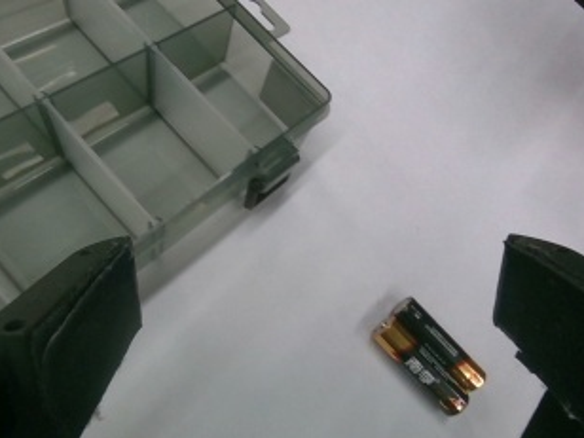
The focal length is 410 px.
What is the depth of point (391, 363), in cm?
19.3
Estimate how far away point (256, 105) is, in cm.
22.0
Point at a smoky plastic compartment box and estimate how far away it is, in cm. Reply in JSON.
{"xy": [86, 118], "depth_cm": 17.3}
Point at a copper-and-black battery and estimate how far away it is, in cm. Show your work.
Location: (393, 336)
Endpoints: (380, 324), (463, 407)
Size in the image = √((463 − 380)² + (407 − 324)²) = 117 px
True size ≈ 5.1 cm
Distance from the camera = focal length × true size ÷ size in the image = 410 × 5.1 ÷ 117 = 17.9 cm
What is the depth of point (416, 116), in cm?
25.3
